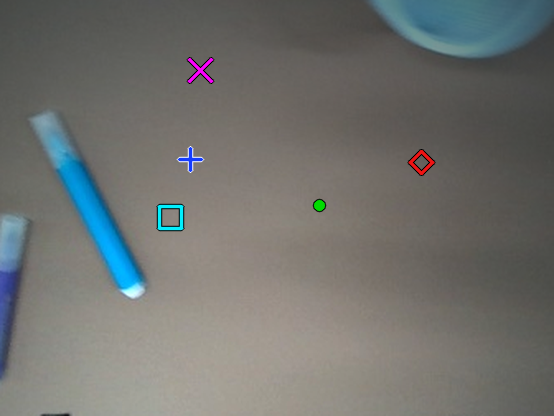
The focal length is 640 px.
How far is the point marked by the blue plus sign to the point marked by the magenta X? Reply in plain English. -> The distance of the point marked by the blue plus sign from the point marked by the magenta X is about 5.7cm.
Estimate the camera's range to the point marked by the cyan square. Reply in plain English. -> In this image, the depth of the point marked by the cyan square is roughly 42.8cm.
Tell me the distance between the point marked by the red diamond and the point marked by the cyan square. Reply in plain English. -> The distance from the point marked by the red diamond to the point marked by the cyan square is 16.9cm.
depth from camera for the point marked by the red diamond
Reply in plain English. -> The scene depth at the point marked by the red diamond is 41.2cm.
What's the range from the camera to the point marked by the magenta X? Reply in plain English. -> From the viewpoint of this photo, the point marked by the magenta X is 39.8cm away.
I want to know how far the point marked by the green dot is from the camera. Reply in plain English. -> In this image, the depth of the point marked by the green dot is roughly 42.3cm.
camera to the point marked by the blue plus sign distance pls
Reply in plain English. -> The camera's distance to the point marked by the blue plus sign comes out to 41.6cm.
